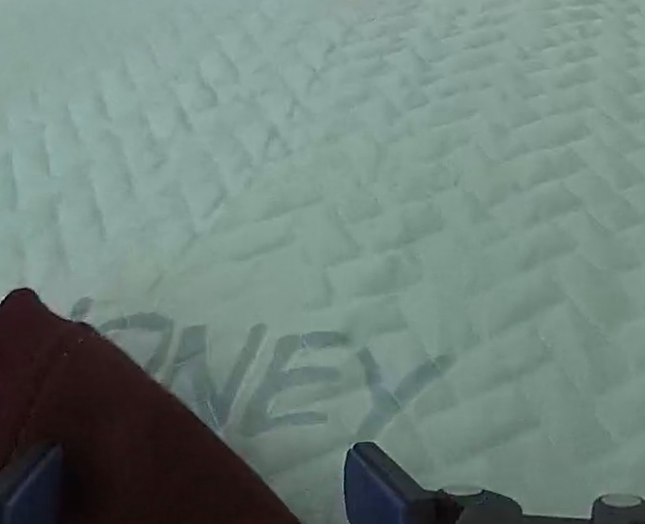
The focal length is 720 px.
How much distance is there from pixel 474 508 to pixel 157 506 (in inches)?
2.35

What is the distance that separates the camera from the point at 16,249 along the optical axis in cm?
23.2

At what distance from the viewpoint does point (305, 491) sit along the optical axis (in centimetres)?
16.1

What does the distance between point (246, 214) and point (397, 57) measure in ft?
0.372

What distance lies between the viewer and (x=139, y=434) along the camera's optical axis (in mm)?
132

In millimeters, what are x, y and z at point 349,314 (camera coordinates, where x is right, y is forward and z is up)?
(7, 200, -14)

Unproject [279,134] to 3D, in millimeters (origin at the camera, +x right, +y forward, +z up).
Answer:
(-15, 265, 47)

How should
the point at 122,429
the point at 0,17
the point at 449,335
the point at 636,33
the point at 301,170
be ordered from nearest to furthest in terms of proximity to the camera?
the point at 122,429, the point at 449,335, the point at 301,170, the point at 636,33, the point at 0,17

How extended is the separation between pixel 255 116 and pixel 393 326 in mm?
117

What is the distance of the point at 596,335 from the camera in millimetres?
187

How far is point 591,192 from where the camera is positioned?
22.9 cm

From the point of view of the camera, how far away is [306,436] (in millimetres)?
172

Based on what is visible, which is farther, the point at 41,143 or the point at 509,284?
the point at 41,143

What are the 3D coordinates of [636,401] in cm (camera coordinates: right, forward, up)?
(8.1, 17.1, -3.4)

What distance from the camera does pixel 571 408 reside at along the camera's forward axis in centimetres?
17.1

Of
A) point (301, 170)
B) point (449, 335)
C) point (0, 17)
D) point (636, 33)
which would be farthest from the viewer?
point (0, 17)

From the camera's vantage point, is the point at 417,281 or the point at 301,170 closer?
the point at 417,281

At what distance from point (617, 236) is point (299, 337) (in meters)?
0.104

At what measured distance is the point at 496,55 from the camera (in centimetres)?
29.5

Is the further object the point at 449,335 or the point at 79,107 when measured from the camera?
the point at 79,107

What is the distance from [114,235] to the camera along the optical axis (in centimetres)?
23.3
